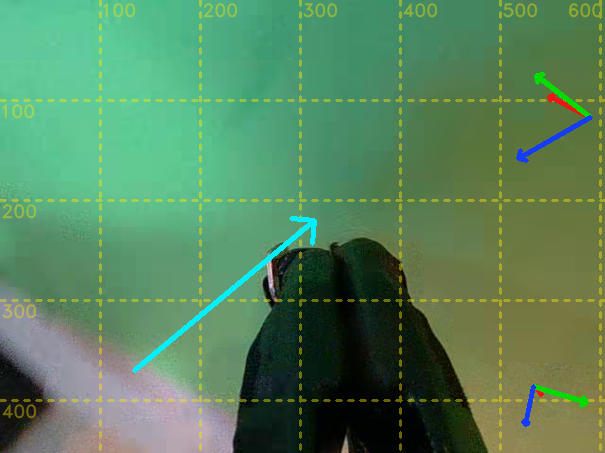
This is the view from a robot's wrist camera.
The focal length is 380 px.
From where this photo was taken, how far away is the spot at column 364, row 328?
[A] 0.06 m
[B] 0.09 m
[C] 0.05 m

[A]

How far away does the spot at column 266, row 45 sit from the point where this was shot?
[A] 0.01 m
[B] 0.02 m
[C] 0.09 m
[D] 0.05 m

[C]

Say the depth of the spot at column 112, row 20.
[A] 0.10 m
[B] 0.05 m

[A]

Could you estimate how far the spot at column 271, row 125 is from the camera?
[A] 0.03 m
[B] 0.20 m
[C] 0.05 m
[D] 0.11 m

[D]

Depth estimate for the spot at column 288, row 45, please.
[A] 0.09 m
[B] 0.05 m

[A]

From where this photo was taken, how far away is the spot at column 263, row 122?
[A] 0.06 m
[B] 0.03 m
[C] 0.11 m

[C]

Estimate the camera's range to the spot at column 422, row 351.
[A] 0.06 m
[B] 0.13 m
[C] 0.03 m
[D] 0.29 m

[A]

